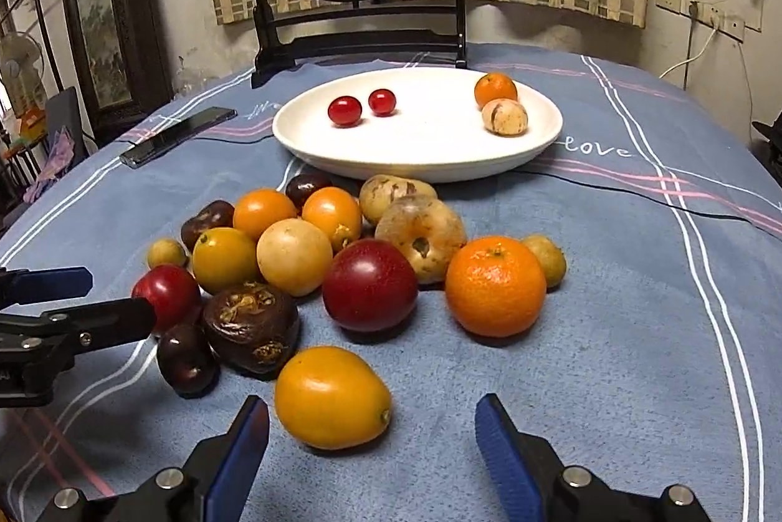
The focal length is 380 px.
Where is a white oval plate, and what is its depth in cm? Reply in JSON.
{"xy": [436, 136], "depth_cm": 31.0}
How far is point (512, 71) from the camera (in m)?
0.463
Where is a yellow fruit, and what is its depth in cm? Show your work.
Position in the image: (333, 401)
Opposite edges: (290, 360), (370, 440)
Size in pixels = √((370 - 290)² + (440 - 360)²) = 113 px
Actual size ≈ 3.9 cm
Distance = focal length × actual size / size in pixels = 380 × 3.9 / 113 = 13.1 cm
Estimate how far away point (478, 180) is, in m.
0.258
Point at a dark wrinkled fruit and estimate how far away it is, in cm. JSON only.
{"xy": [253, 320], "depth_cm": 15.7}
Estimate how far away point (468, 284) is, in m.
0.154
